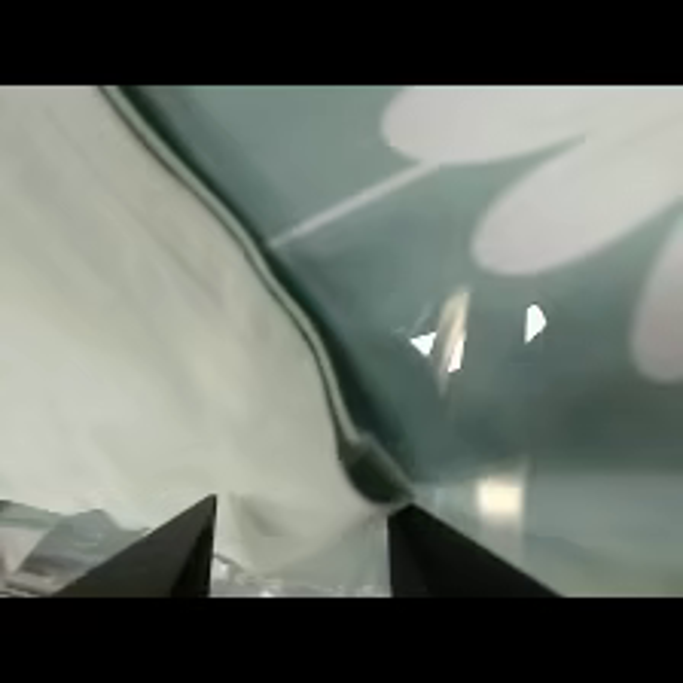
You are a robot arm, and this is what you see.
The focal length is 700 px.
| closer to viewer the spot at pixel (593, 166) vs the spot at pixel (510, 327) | spot at pixel (593, 166) |
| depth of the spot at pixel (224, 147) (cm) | 13.4 |
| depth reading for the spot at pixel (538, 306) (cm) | 12.7 |
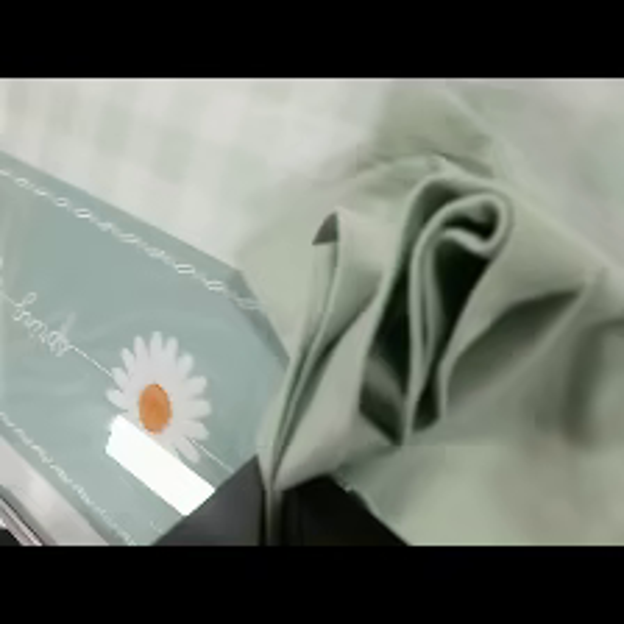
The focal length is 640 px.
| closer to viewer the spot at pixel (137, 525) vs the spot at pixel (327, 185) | spot at pixel (327, 185) |
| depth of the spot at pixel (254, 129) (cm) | 45.5 |
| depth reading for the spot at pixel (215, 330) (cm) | 48.3 |
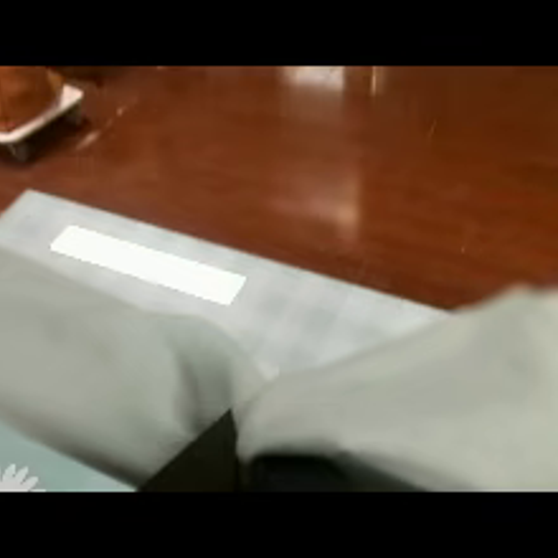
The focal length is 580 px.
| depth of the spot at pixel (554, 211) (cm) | 73.2 |
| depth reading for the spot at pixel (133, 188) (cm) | 82.5 |
